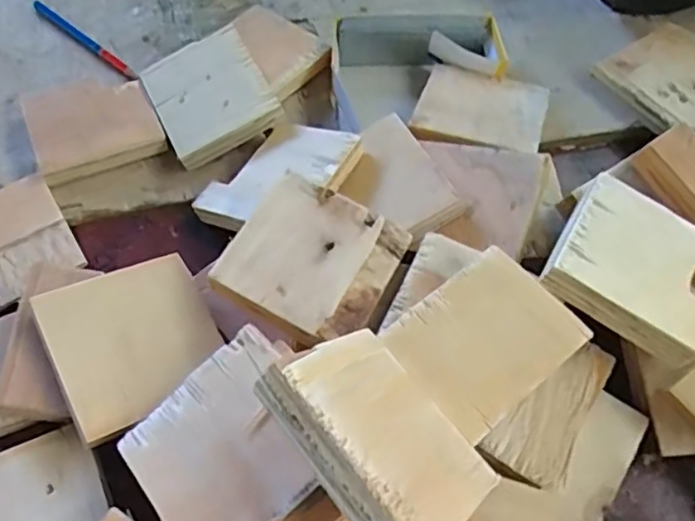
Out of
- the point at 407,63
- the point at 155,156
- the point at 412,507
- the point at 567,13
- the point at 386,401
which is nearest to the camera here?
the point at 412,507

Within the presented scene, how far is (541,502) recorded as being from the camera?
31.9cm

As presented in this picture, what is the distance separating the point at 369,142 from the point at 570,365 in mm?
188

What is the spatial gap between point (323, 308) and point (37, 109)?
292 millimetres

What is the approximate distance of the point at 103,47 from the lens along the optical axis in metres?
0.503

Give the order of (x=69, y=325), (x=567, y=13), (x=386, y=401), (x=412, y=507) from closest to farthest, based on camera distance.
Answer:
(x=412, y=507)
(x=386, y=401)
(x=69, y=325)
(x=567, y=13)

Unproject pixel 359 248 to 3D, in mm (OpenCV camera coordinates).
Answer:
(6, -7, 358)

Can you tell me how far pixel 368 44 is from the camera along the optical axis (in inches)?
19.56

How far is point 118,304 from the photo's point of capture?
1.119ft

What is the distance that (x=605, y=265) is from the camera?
0.352 metres

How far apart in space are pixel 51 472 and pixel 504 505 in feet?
0.760

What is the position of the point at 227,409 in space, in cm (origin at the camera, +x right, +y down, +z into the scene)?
(-5.9, 7.2, 29.8)

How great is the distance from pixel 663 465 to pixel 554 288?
0.121 m

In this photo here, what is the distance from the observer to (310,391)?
24.3cm

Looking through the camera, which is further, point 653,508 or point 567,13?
point 567,13

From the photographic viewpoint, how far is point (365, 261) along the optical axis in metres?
0.356

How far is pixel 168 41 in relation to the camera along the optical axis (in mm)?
517

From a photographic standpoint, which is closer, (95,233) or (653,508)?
(653,508)

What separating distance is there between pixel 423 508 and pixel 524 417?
125 mm

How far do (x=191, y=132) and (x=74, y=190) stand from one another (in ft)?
0.308

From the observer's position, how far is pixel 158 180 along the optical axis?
1.438 ft

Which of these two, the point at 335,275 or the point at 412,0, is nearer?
the point at 335,275

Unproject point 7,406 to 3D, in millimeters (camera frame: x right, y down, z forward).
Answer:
(-177, 76, 310)
